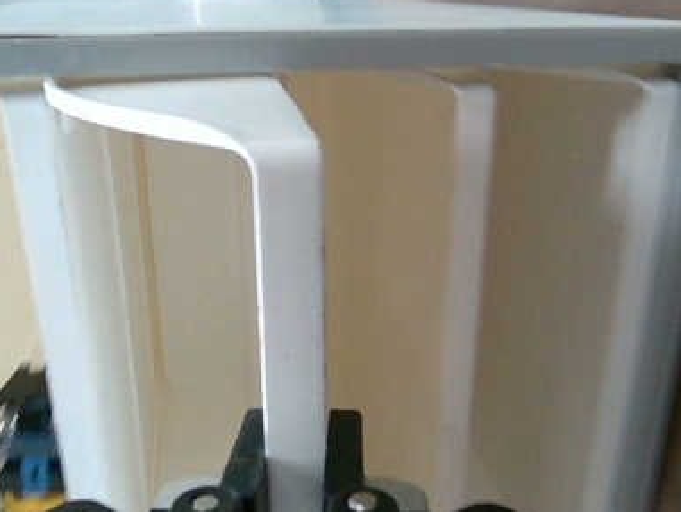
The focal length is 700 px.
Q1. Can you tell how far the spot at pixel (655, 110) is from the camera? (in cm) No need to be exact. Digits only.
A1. 23

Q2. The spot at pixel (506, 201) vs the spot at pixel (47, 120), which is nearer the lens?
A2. spot at pixel (47, 120)

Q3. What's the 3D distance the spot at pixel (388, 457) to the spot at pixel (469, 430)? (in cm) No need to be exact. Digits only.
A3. 7

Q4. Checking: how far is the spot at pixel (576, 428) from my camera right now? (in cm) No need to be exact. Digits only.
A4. 30

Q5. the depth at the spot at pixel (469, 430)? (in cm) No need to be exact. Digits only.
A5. 26

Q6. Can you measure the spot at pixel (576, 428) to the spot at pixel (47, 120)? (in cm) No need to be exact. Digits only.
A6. 24

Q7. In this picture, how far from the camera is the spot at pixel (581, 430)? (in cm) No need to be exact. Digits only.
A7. 30

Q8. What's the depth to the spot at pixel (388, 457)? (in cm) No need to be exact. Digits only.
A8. 32

